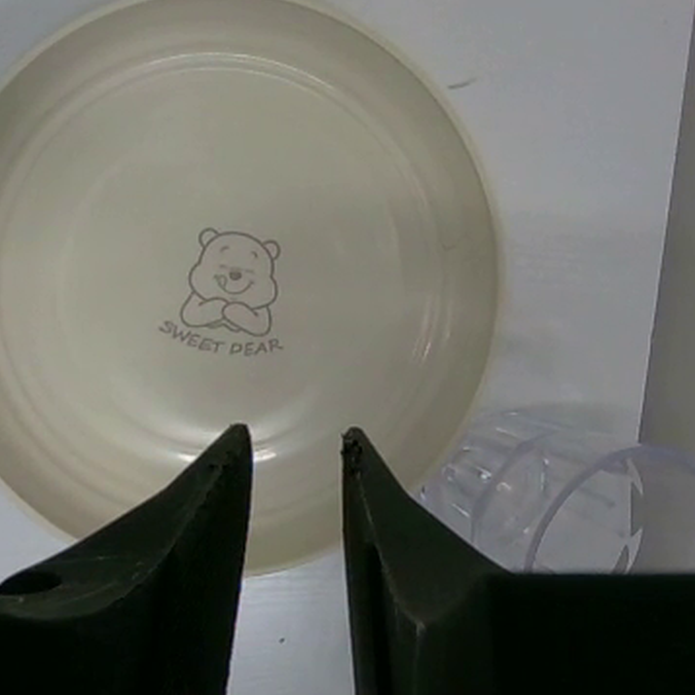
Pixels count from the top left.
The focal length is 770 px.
Q: Tell me the sideways distance I'd have to cover to line up with the cream-white plate at (211,219).
A: Just about 0.035 m left.
Q: What's the distance to the cream-white plate at (211,219) from the camera position?
A: Roughly 0.269 m.
